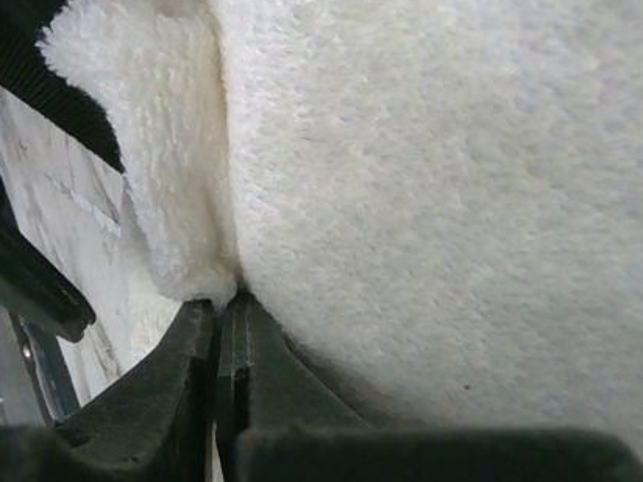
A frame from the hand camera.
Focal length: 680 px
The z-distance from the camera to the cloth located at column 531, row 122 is 7 cm.
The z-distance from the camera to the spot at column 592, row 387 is 7 cm.
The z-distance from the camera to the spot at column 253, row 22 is 10 cm.
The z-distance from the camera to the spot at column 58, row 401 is 41 cm.
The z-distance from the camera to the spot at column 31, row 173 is 33 cm.
